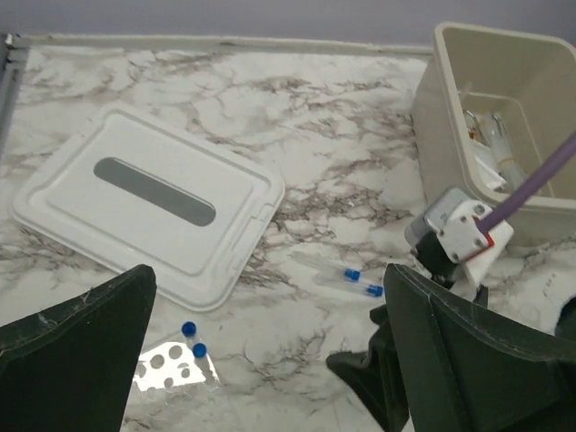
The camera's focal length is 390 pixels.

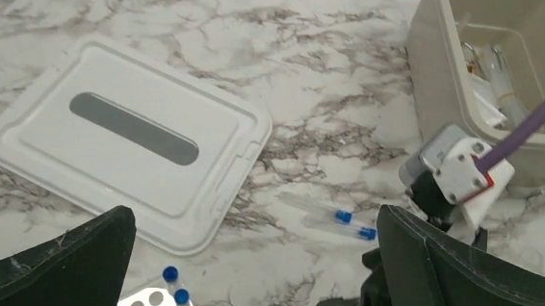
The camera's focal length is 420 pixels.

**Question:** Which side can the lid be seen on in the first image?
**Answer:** Left

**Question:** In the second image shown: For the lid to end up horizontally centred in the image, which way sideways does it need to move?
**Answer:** Right

